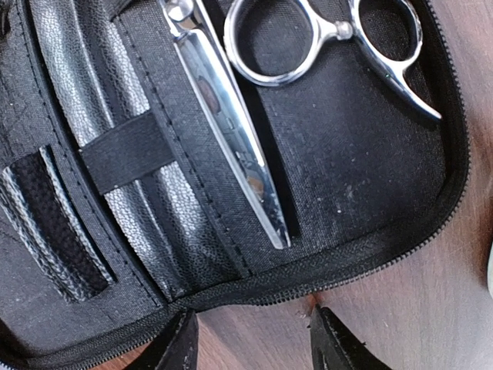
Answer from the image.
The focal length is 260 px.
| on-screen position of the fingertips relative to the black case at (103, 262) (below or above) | Below. |
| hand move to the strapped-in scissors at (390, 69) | 36 millimetres to the right, 91 millimetres up and 3 millimetres forward. |
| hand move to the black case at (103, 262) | 52 millimetres to the left, 31 millimetres up and 2 millimetres back. |
